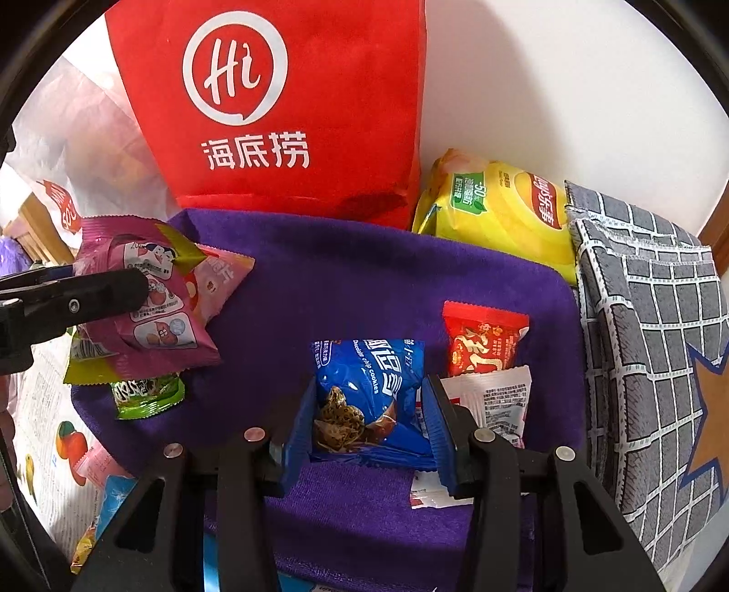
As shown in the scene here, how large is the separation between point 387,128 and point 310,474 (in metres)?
0.194

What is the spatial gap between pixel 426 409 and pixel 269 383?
104mm

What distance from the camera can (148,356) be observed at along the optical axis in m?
0.097

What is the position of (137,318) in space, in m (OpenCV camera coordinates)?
(-0.100, 0.004, 0.090)

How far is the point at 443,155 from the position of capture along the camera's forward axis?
0.242 meters

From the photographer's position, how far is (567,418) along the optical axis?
0.113 m

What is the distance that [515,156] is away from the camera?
22.6cm

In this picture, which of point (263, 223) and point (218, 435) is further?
point (263, 223)

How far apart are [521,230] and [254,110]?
0.662 ft

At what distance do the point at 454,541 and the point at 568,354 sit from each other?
0.124 meters

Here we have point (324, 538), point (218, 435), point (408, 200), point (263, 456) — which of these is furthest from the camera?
point (408, 200)

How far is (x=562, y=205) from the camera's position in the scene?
0.625ft

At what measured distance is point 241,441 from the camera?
0.071 m

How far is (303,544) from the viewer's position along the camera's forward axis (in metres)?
0.108

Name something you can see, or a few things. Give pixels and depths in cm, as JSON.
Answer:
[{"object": "red packet", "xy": [483, 342], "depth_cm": 14.7}, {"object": "blue cookie packet", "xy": [369, 392], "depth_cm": 10.6}]

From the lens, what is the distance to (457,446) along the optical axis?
72mm

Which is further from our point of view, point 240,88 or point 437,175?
point 437,175

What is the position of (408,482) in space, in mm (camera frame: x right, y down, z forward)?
(21, 93, 130)
